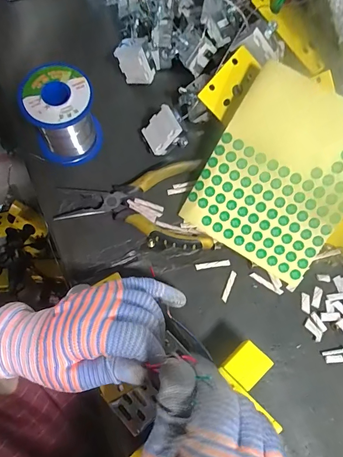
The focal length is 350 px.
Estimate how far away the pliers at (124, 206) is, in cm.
33.5
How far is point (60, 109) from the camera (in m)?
0.302
